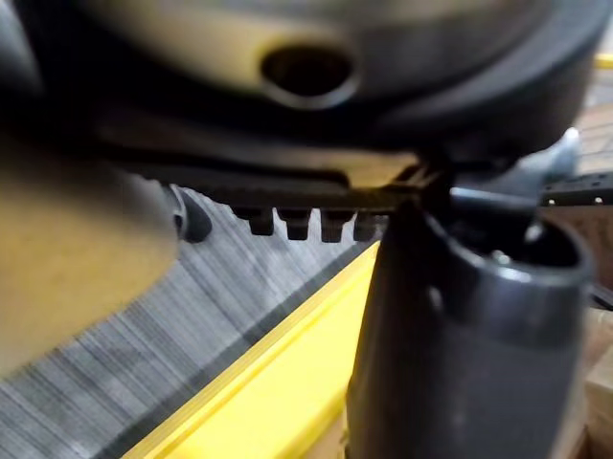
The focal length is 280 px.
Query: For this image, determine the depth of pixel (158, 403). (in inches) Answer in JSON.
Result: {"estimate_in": 23.9}
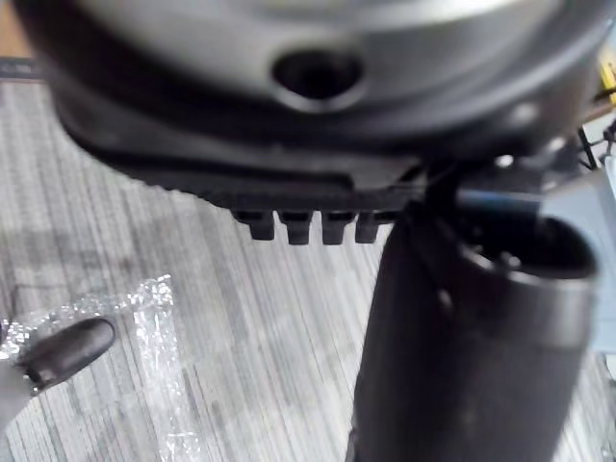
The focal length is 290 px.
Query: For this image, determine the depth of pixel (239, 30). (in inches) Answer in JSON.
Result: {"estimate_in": 1.6}
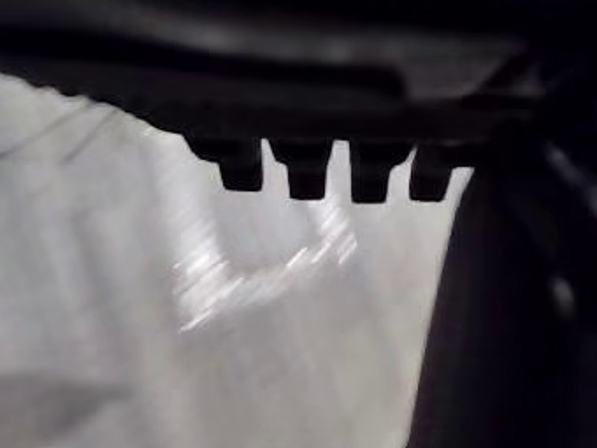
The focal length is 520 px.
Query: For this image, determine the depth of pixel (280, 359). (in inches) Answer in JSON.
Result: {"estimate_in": 34.1}
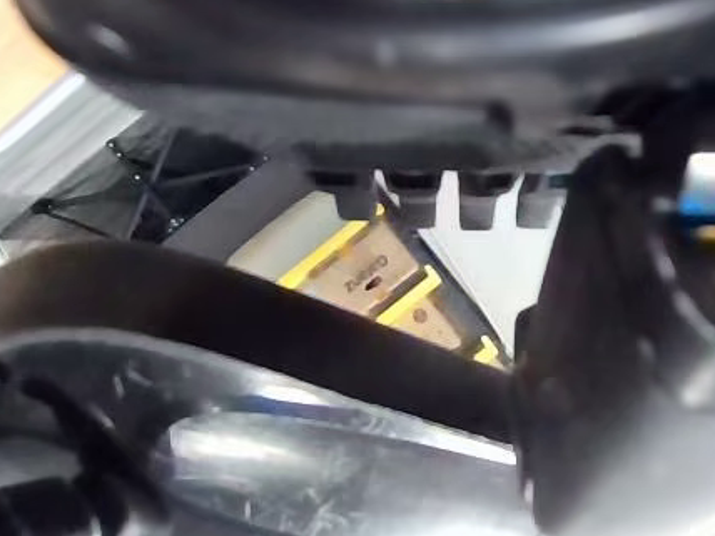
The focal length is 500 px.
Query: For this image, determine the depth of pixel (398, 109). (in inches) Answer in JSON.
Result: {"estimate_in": 1.9}
